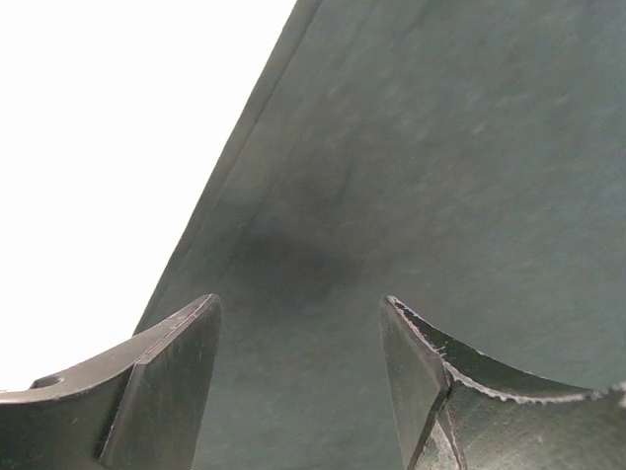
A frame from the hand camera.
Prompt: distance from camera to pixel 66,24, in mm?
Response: ~149 mm

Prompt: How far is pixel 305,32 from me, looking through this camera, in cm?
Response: ~15.4 cm

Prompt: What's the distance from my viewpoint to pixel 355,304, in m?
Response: ~0.193 m

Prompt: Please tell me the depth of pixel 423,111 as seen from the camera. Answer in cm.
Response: ~16.6 cm

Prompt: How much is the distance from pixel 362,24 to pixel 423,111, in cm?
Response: ~4.3 cm

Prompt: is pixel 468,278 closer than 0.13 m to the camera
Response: No

